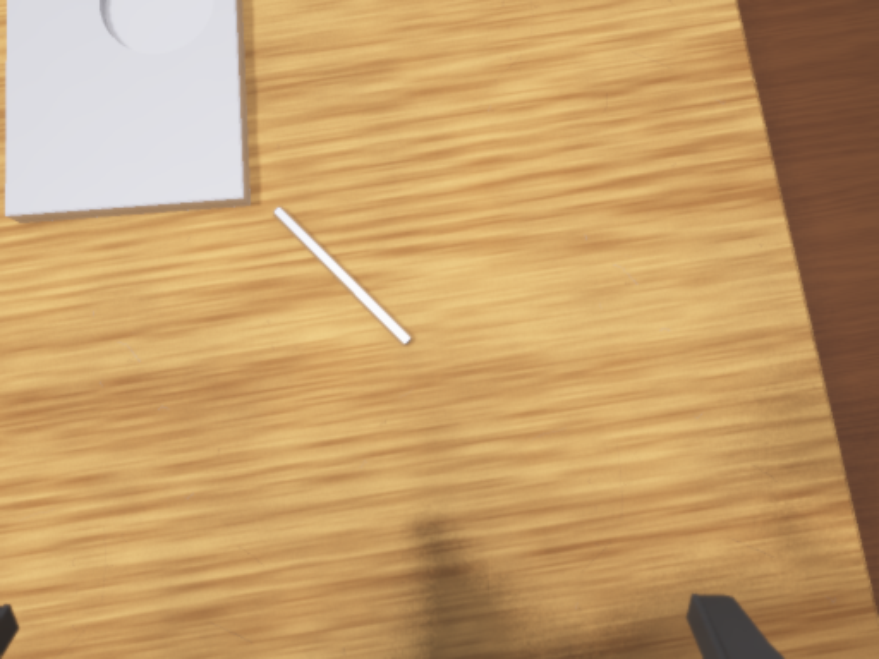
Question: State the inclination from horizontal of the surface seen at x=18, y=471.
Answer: around 0°

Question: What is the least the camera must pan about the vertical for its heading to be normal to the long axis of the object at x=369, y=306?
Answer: around 45°

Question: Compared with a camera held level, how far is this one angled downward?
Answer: around 82°

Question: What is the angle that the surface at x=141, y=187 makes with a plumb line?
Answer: around 90°

